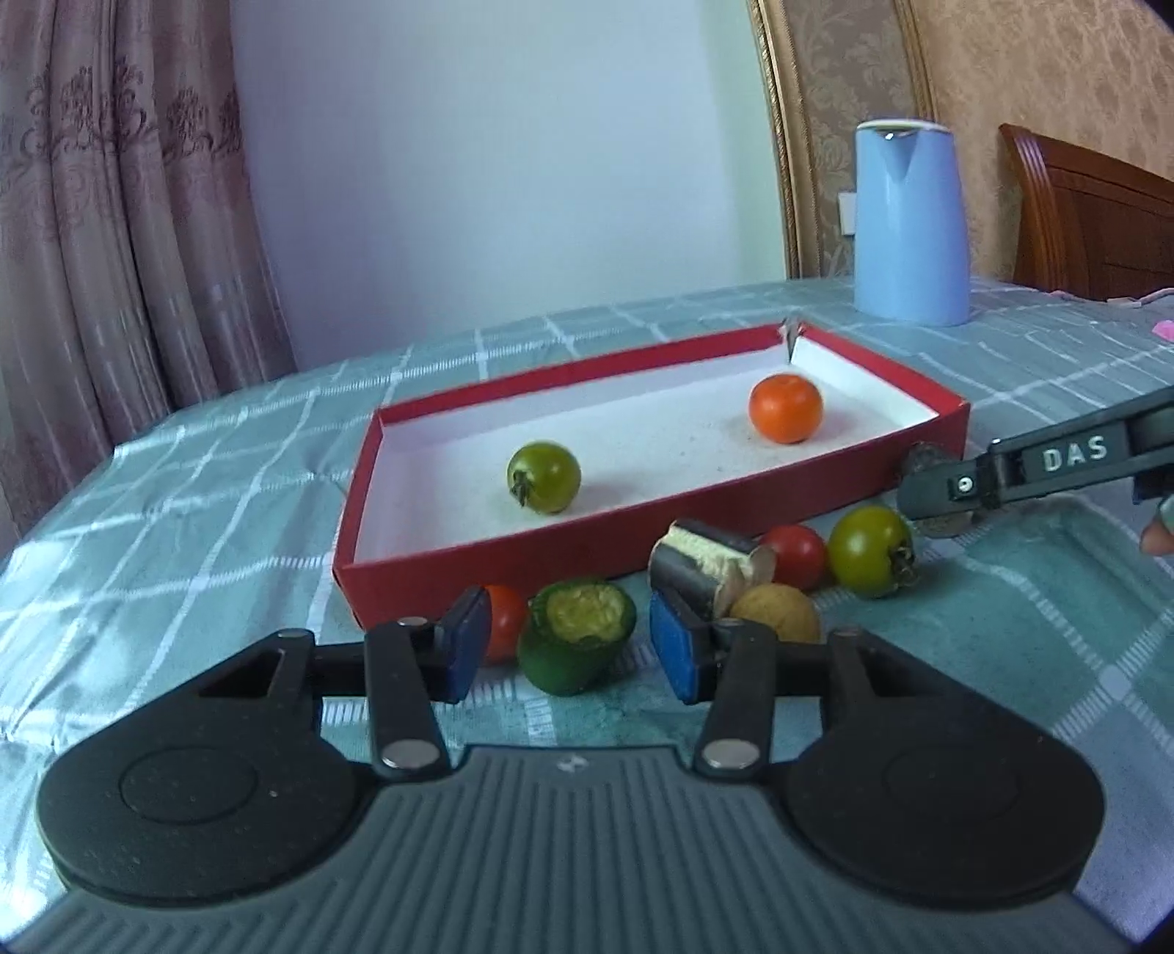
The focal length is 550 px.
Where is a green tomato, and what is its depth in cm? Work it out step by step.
Location: (544, 475)
Opposite edges: (509, 462), (577, 491)
Apparent span = sqrt((577 - 509)**2 + (491 - 462)**2) = 74 px
Physical span ~ 3.5 cm
Depth = focal length * physical span / apparent span = 550 * 3.5 / 74 = 26.0 cm
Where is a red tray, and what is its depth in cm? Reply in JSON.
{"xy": [666, 445], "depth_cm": 31.1}
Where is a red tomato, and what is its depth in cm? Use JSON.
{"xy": [800, 551], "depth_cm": 18.5}
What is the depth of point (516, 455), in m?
0.260
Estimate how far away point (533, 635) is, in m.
0.157
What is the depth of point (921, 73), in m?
0.770
